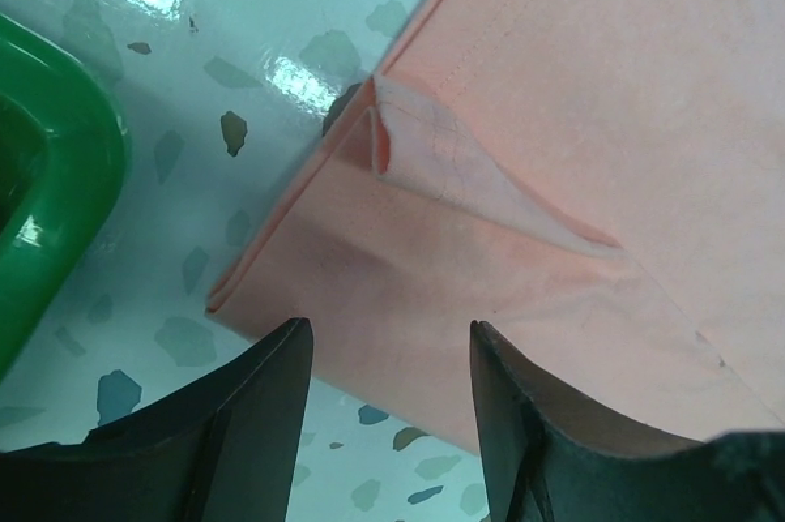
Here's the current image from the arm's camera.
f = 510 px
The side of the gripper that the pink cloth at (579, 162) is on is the right.
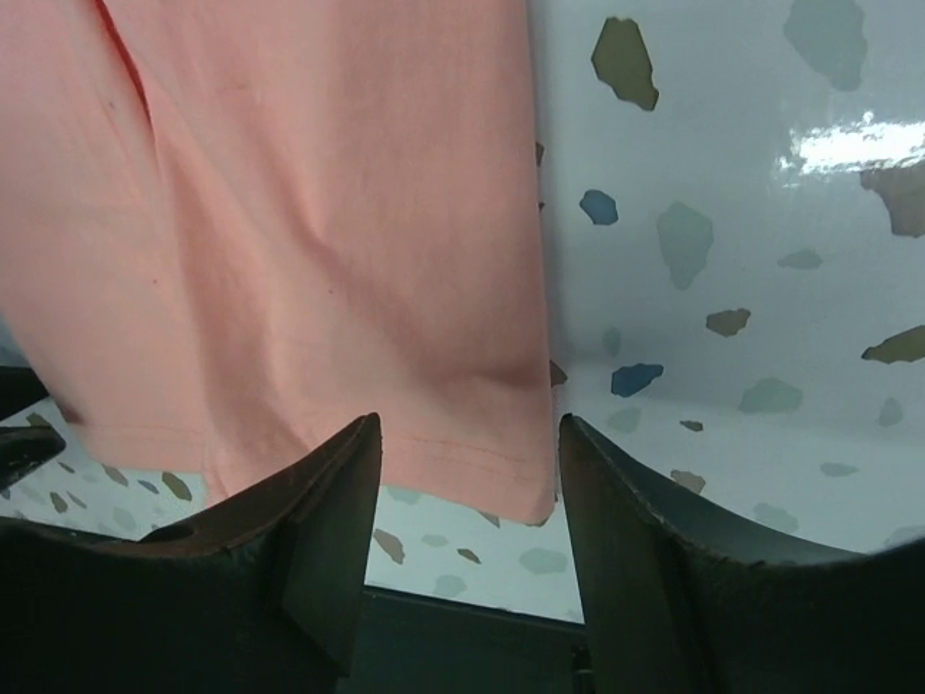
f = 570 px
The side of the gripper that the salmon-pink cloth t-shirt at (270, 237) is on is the left.
